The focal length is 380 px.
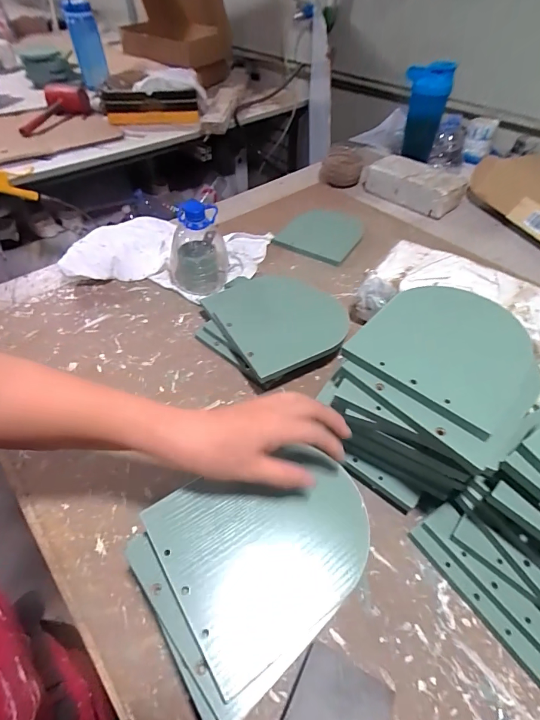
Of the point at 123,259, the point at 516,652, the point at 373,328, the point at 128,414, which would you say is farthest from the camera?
the point at 123,259

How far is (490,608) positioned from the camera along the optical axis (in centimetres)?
34.2

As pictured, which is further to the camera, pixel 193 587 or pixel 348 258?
pixel 348 258

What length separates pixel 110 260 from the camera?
65.6 centimetres

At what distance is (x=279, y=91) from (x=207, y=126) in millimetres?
398

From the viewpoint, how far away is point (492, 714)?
0.30 meters

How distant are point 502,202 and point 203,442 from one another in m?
0.95

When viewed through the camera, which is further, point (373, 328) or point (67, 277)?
point (67, 277)

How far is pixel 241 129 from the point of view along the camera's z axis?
1.53m

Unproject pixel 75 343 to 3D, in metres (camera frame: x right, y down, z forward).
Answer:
(-0.299, -0.025, 0.577)

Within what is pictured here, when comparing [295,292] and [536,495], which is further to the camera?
[295,292]

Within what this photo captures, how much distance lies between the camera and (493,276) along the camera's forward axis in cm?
51.7

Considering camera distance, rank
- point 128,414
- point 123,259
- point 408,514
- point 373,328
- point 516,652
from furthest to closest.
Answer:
1. point 123,259
2. point 373,328
3. point 408,514
4. point 516,652
5. point 128,414

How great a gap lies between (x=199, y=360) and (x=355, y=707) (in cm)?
41.1

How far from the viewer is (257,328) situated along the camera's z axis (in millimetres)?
514

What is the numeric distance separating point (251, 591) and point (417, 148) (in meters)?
1.02

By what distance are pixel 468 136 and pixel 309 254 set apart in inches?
25.69

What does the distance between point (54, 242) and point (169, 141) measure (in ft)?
2.32

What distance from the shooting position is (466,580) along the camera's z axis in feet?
1.17

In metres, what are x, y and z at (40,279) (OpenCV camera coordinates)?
(-0.426, -0.149, 0.698)

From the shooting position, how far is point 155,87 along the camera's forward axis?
54.78 inches

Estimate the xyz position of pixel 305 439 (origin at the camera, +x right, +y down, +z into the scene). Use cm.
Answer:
(2.9, 6.5, 30.9)

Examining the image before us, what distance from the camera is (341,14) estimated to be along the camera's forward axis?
107.8cm
